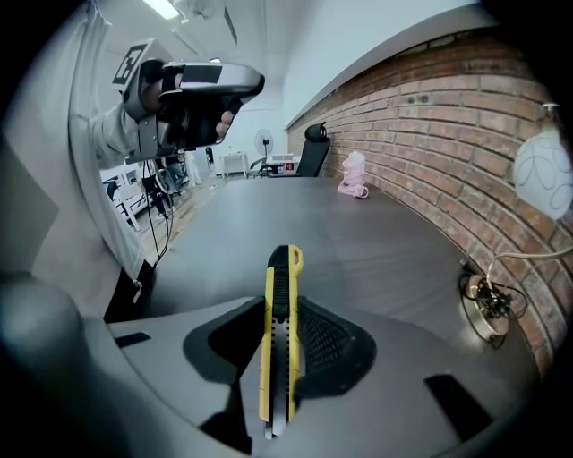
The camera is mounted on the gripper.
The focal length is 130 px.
What's the distance from my viewpoint to the dark grey table seen at (377, 241) (centimetres)? Round it.
around 28 cm

I'd like to know which is nearer the camera: pixel (298, 220) or the utility knife seen at (279, 331).
the utility knife seen at (279, 331)

Is it pixel (293, 208) or pixel (160, 198) that's closer to the camera?
pixel (293, 208)

Estimate the distance from the camera to pixel (294, 117). [centimetres] Round it.
around 196 cm

Could you estimate how far pixel (231, 234) is from the camera (centimetres)? Round it.
around 31 cm

distance from camera to pixel (359, 276) (centimetres)? Round it.
around 21 cm

Quick one: depth of pixel (253, 132) (centimetres)? Round it.
around 360 cm

How far would I have to move to get from pixel (298, 220) to pixel (231, 234) in a straight line (centimetres)? Round it.
around 18 cm

